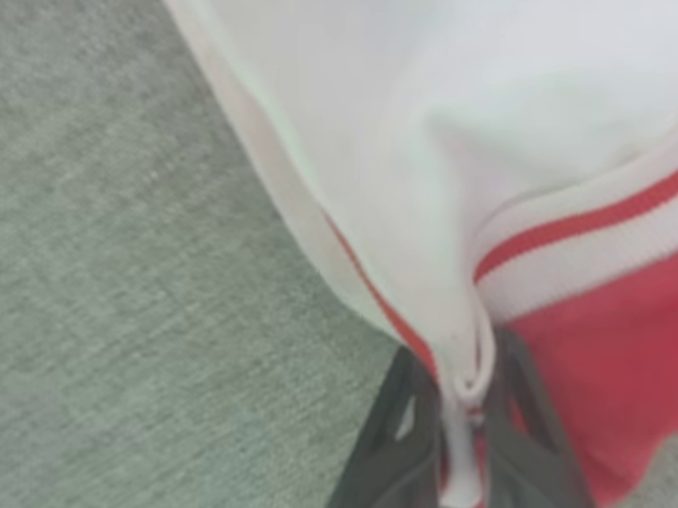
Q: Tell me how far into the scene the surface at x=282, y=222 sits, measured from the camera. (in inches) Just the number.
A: 4.1
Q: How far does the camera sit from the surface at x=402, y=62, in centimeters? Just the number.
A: 9.6
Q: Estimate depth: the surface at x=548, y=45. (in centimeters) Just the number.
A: 9.2
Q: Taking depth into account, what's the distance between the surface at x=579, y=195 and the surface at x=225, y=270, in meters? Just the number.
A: 0.055
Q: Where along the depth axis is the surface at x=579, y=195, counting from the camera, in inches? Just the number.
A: 3.8
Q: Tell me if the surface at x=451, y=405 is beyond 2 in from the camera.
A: Yep.
